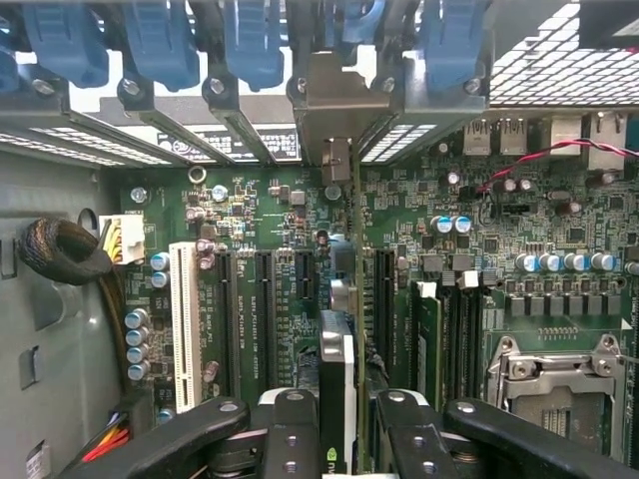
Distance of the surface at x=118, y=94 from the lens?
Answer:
roughly 92 mm
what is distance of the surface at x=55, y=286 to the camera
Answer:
roughly 156 mm
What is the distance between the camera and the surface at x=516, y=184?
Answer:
roughly 195 mm
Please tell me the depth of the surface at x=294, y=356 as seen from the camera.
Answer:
roughly 209 mm
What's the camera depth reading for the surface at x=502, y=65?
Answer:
roughly 121 mm
